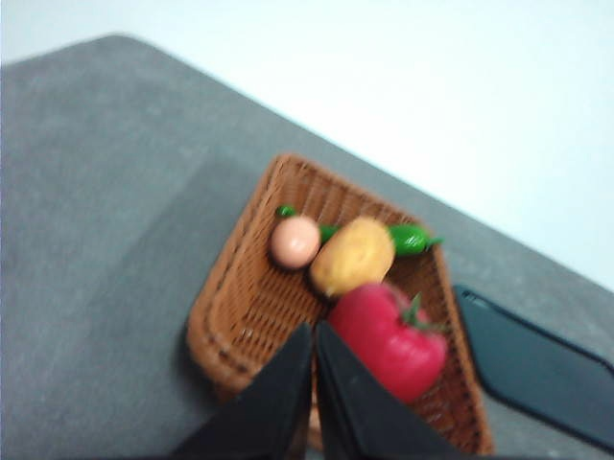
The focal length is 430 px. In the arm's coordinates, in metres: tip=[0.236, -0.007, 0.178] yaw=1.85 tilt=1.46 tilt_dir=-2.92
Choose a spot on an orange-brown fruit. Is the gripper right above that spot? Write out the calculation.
Orange-brown fruit: at (353, 255)
Where the gripper would land: below the picture
Offset right in the picture ≈ 0.069 m
Offset up in the picture ≈ 0.202 m
Picture right, in the arm's axes = (cos(yaw), sin(yaw)) = (cos(1.85), sin(1.85)) = (-0.276, 0.961)
Picture up, in the arm's axes = (-sin(yaw), cos(yaw)) = (-0.961, -0.276)
Move = offset right * picture right + offset up * picture up = 0.069 * (-0.276, 0.961) + 0.202 * (-0.961, -0.276) = (-0.213, 0.011) m
Goal = tip + move = (0.236, -0.007) + (-0.213, 0.011) = (0.023, 0.004) m
Length of the move = sqrt((-0.213)^2 + 0.011^2) = 0.213 m
Lined up (within 0.02 m)? 0.213 >= 0.02, so no
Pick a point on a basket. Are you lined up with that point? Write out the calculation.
Basket: at (239, 297)
Where the gripper would land: below the picture
Offset right in the picture ≈ -0.004 m
Offset up in the picture ≈ 0.149 m
Picture right, in the arm's axes = (cos(yaw), sin(yaw)) = (cos(1.85), sin(1.85)) = (-0.276, 0.961)
Picture up, in the arm's axes = (-sin(yaw), cos(yaw)) = (-0.961, -0.276)
Move = offset right * picture right + offset up * picture up = -0.004 * (-0.276, 0.961) + 0.149 * (-0.961, -0.276) = (-0.142, -0.045) m
Goal = tip + move = (0.236, -0.007) + (-0.142, -0.045) = (0.094, -0.052) m
Length of the move = sqrt((-0.142)^2 + (-0.045)^2) = 0.149 m
Lined up (within 0.02 m)? 0.149 >= 0.02, so no
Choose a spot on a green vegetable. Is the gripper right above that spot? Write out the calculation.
Green vegetable: at (413, 240)
Where the gripper would land: below the picture
Offset right in the picture ≈ 0.146 m
Offset up in the picture ≈ 0.290 m
Picture right, in the arm's axes = (cos(yaw), sin(yaw)) = (cos(1.85), sin(1.85)) = (-0.276, 0.961)
Picture up, in the arm's axes = (-sin(yaw), cos(yaw)) = (-0.961, -0.276)
Move = offset right * picture right + offset up * picture up = 0.146 * (-0.276, 0.961) + 0.290 * (-0.961, -0.276) = (-0.319, 0.060) m
Goal = tip + move = (0.236, -0.007) + (-0.319, 0.060) = (-0.083, 0.053) m
Length of the move = sqrt((-0.319)^2 + 0.060^2) = 0.325 m
Lined up (within 0.02 m)? 0.325 >= 0.02, so no
